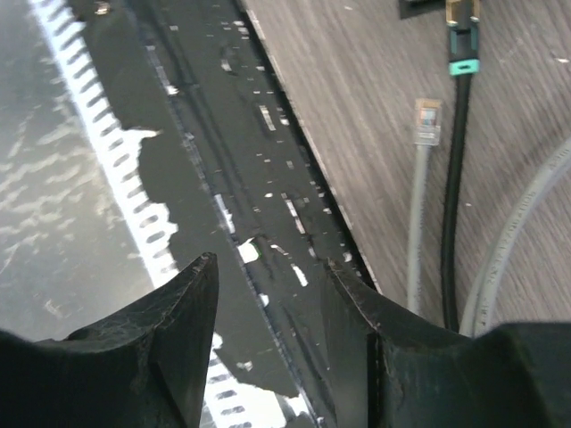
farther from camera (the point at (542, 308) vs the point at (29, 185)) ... the point at (29, 185)
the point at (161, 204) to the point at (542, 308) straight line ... 8.4 in
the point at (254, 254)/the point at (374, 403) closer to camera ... the point at (374, 403)
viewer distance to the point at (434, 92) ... 7.4 in
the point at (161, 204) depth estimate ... 9.5 in
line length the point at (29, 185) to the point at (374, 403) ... 11.6 in
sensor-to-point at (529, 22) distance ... 6.8 in
